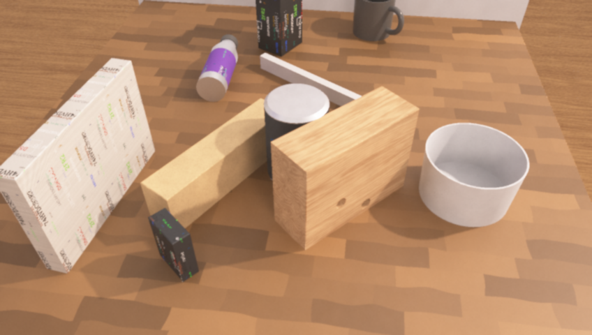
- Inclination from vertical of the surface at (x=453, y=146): 3°
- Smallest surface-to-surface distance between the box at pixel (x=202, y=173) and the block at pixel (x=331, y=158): 7.2 cm
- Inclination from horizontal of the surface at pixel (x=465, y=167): 0°
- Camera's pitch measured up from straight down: 47°
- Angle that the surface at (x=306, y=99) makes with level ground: 0°
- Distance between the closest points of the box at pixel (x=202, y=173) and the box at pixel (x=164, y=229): 1.4 cm
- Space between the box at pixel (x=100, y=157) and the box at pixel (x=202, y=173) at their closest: 4.9 cm
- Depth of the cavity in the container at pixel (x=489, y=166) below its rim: 5.9 cm
